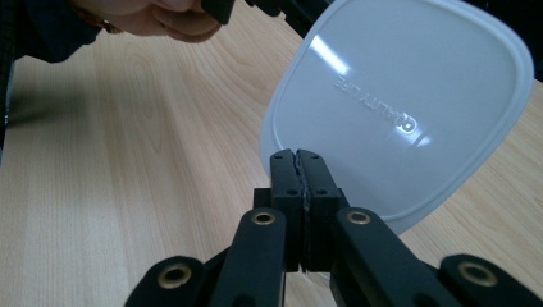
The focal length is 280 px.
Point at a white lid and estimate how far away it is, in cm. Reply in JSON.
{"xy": [402, 94], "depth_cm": 9.3}
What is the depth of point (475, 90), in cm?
8.4
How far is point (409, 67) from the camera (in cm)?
9.1
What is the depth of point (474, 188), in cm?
25.3
